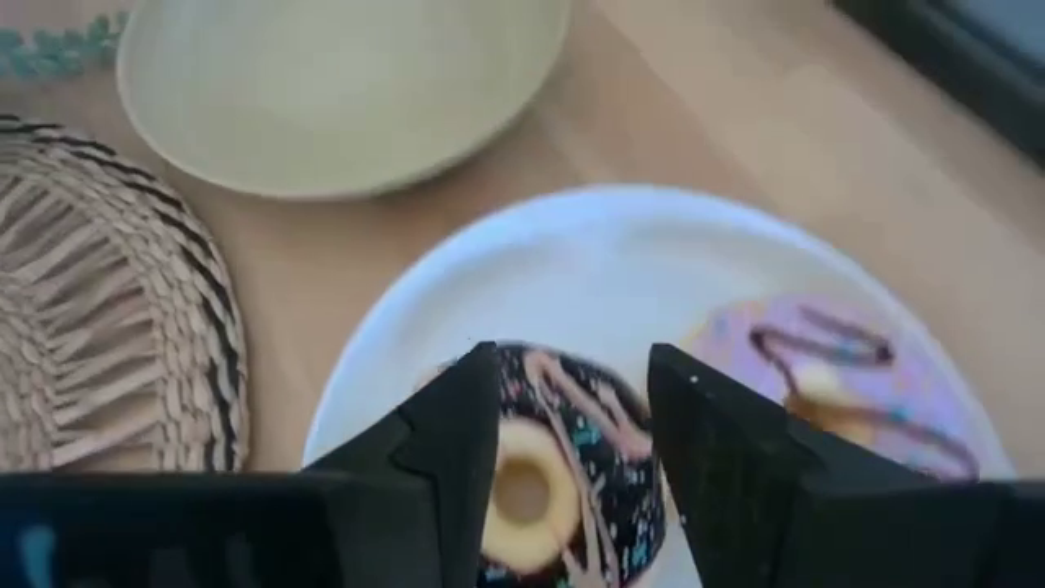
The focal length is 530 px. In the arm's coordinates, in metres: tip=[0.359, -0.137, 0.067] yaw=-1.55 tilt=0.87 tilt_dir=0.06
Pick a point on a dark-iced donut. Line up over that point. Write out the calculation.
Dark-iced donut: pixel (547, 441)
Spot straight below the gripper: (565, 432)
Offset right in the picture ≈ -0.005 m
Offset up in the picture ≈ -0.003 m
Picture right, in the arm's axes = (cos(yaw), sin(yaw)) = (cos(-1.55), sin(-1.55)) = (0.021, -1.000)
Picture up, in the arm's axes = (-sin(yaw), cos(yaw)) = (1.000, 0.021)
Move = offset right × picture right + offset up × picture up = -0.005 × (0.021, -1.000) + (-0.003) × (1.000, 0.021) = (-0.003, 0.005) m
Target = tip + move = (0.359, -0.137) + (-0.003, 0.005) = (0.356, -0.132) m
Length of the move = √((-0.003)² + 0.005²) = 0.006 m
Lined up to begin with (within 0.02 m)? 0.006 < 0.02, so yes
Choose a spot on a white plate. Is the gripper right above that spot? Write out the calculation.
White plate: pixel (653, 263)
Spot straight below the gripper: (565, 432)
Offset right in the picture ≈ 0.035 m
Offset up in the picture ≈ 0.065 m
Picture right, in the arm's axes = (cos(yaw), sin(yaw)) = (cos(-1.55), sin(-1.55)) = (0.021, -1.000)
Picture up, in the arm's axes = (-sin(yaw), cos(yaw)) = (1.000, 0.021)
Move = offset right × picture right + offset up × picture up = 0.035 × (0.021, -1.000) + 0.065 × (1.000, 0.021) = (0.066, -0.034) m
Target = tip + move = (0.359, -0.137) + (0.066, -0.034) = (0.425, -0.171) m
Length of the move = √(0.066² + (-0.034)²) = 0.074 m
Lined up (within 0.02 m)? 0.074 ≥ 0.02, so no
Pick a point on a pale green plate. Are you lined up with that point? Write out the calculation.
Pale green plate: pixel (329, 82)
Spot straight below the gripper: (565, 432)
Offset right in the picture ≈ -0.103 m
Offset up in the picture ≈ 0.166 m
Picture right, in the arm's axes = (cos(yaw), sin(yaw)) = (cos(-1.55), sin(-1.55)) = (0.021, -1.000)
Picture up, in the arm's axes = (-sin(yaw), cos(yaw)) = (1.000, 0.021)
Move = offset right × picture right + offset up × picture up = -0.103 × (0.021, -1.000) + 0.166 × (1.000, 0.021) = (0.164, 0.106) m
Target = tip + move = (0.359, -0.137) + (0.164, 0.106) = (0.523, -0.031) m
Length of the move = √(0.164² + 0.106²) = 0.195 m
Lined up (within 0.02 m)? 0.195 ≥ 0.02, so no
